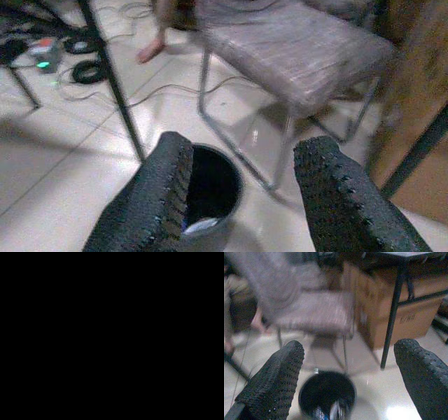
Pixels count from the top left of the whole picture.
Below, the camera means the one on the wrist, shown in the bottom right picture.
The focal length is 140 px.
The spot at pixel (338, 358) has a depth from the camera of 40.4 inches.
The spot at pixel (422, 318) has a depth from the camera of 39.1 inches.
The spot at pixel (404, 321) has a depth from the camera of 37.5 inches.
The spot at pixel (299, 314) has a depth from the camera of 30.1 inches.
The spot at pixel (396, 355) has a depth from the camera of 3.9 inches.
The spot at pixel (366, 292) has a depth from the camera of 36.6 inches.
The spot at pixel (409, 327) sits 40.1 inches from the camera.
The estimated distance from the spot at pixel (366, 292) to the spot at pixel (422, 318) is 17.3 inches.
